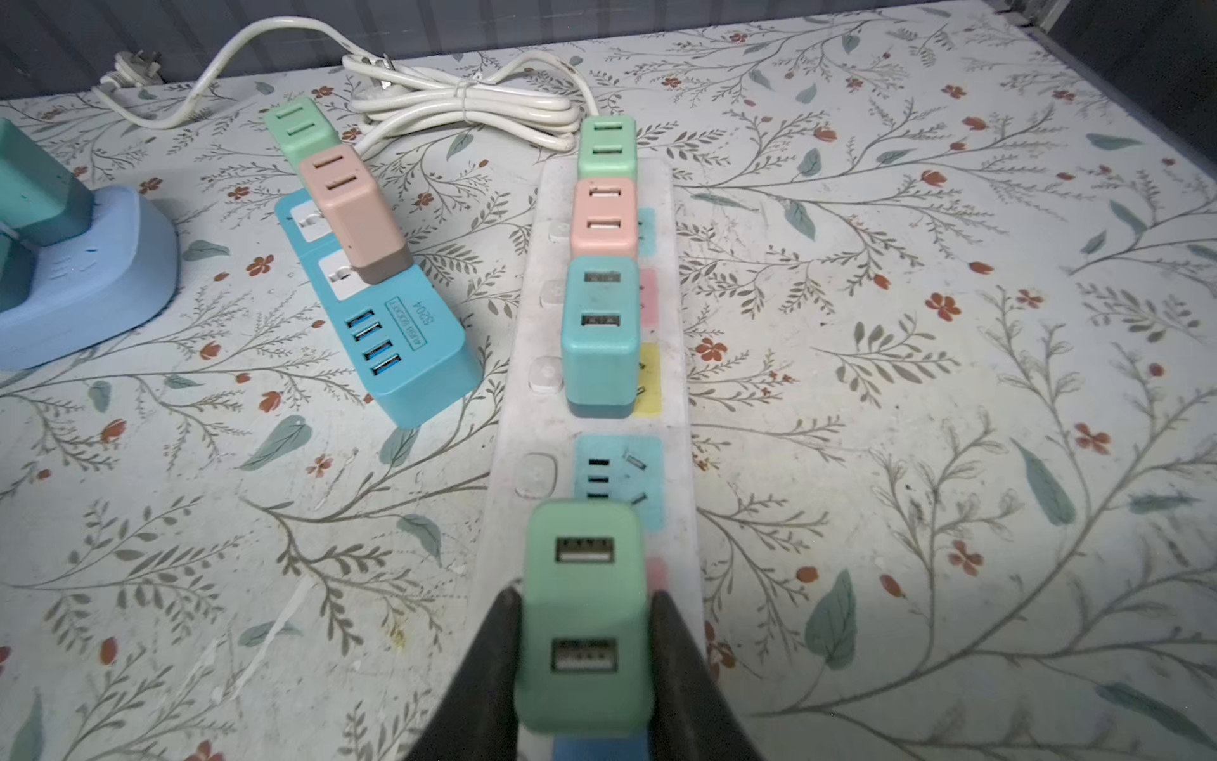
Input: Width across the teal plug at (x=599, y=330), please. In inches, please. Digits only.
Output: 1.0
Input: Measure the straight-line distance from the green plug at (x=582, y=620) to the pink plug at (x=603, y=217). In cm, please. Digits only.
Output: 12.8
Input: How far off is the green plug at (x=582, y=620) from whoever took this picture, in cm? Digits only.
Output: 8.2
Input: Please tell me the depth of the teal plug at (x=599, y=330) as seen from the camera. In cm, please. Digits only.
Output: 13.7
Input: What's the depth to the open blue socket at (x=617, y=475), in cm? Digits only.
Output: 16.1
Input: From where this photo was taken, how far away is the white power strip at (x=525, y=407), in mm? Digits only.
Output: 177
